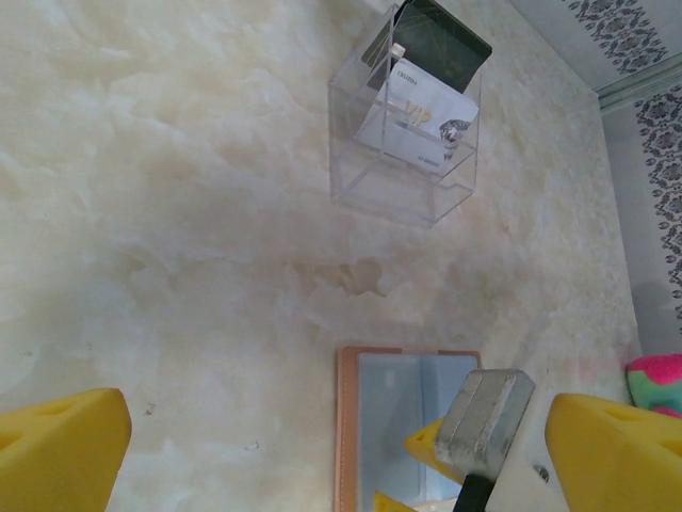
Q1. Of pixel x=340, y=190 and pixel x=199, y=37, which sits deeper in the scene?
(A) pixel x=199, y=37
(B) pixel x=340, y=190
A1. (B)

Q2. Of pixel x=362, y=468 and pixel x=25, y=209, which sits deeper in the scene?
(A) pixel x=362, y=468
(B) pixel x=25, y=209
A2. (A)

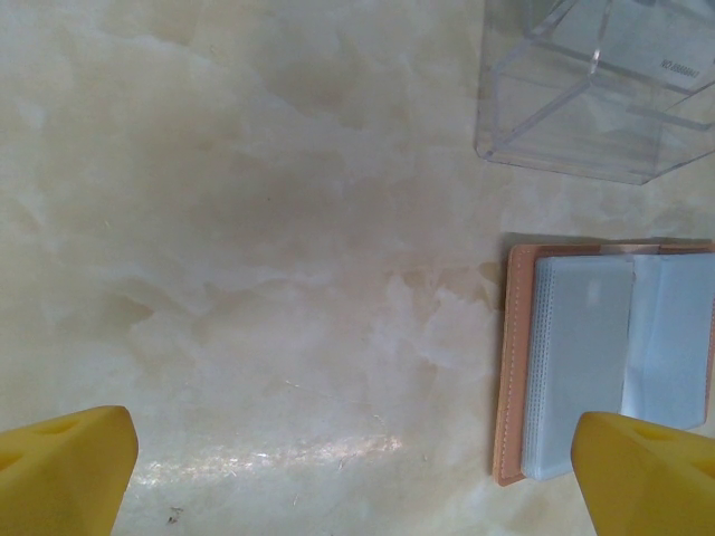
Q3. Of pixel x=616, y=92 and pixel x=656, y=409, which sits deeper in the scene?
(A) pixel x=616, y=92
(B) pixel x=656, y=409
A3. (B)

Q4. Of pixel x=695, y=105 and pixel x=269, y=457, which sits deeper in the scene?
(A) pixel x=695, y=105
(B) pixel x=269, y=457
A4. (A)

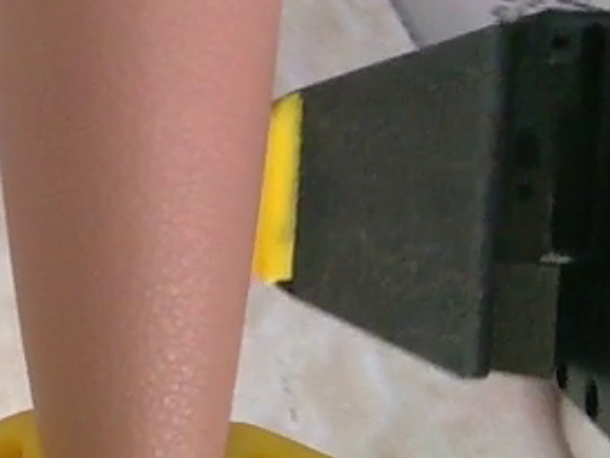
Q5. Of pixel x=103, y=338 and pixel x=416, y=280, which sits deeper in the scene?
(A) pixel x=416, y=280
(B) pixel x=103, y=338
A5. (A)

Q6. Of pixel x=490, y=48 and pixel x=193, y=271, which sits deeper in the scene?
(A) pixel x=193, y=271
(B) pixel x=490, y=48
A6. (B)

